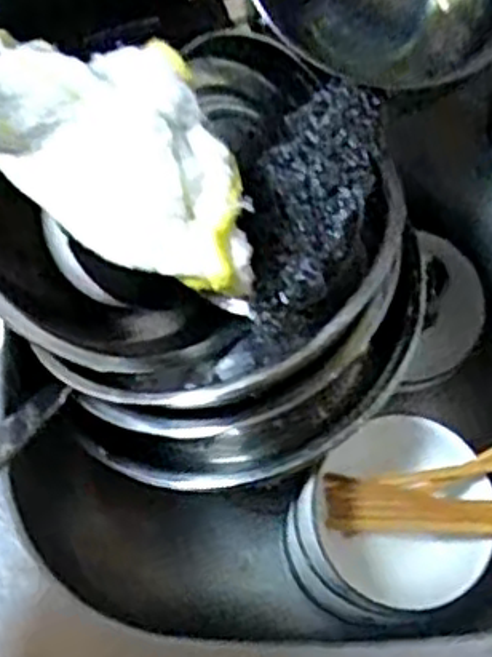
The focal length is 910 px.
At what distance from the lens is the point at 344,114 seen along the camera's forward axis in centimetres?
48.7

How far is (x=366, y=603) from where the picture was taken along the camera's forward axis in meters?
0.506

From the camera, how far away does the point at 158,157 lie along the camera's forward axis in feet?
1.373

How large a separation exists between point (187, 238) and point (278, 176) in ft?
0.246

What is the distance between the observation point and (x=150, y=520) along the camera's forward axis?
628 millimetres

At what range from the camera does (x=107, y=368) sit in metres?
0.474

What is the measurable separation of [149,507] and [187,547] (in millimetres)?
39

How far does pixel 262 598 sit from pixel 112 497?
0.127 metres

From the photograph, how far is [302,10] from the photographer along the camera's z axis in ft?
1.974

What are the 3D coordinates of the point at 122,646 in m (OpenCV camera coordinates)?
(-0.061, 0.158, 0.433)

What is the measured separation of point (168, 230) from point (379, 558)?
0.825 ft

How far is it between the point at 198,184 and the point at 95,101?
62 millimetres

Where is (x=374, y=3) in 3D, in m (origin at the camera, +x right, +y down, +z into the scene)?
(0.072, -0.182, 0.565)

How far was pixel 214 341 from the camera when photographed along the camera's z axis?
19.68 inches

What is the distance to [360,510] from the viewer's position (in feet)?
1.798

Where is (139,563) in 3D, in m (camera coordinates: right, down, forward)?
(-0.075, 0.166, 0.623)

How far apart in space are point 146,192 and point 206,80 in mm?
91

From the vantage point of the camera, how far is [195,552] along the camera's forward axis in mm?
626
